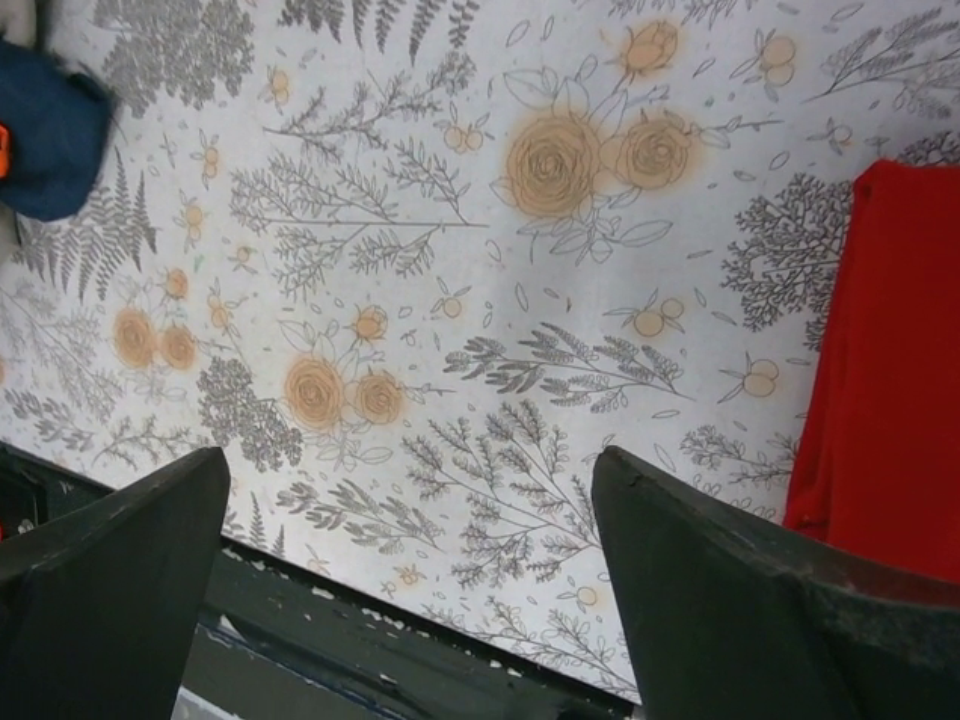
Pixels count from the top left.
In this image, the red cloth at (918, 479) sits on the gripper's right.
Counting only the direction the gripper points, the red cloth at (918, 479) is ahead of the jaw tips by 2.4 centimetres.
